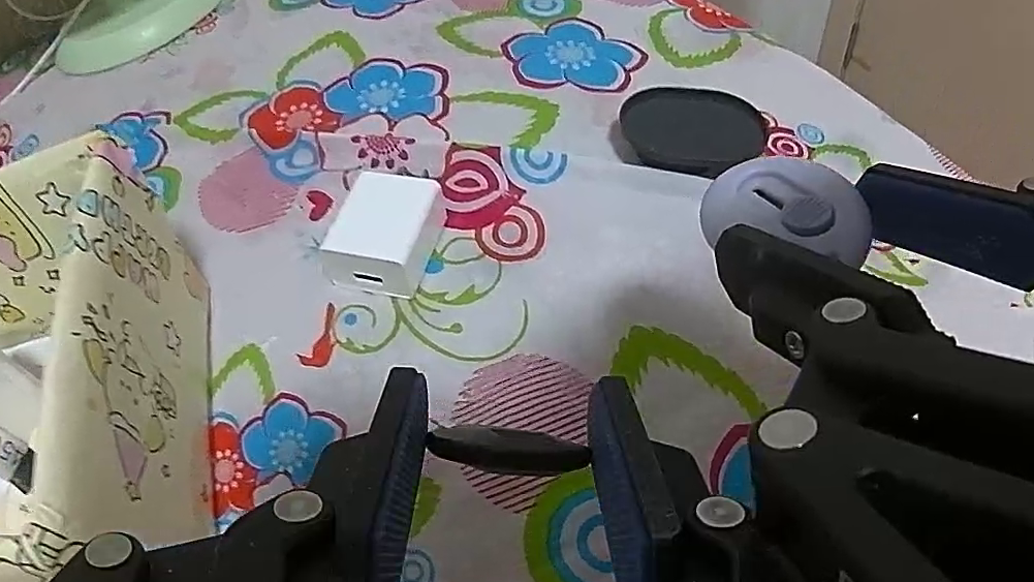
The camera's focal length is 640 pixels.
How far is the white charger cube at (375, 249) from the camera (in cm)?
26.8
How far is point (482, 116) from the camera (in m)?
0.33
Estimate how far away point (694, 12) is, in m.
0.40
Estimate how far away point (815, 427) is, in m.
0.06
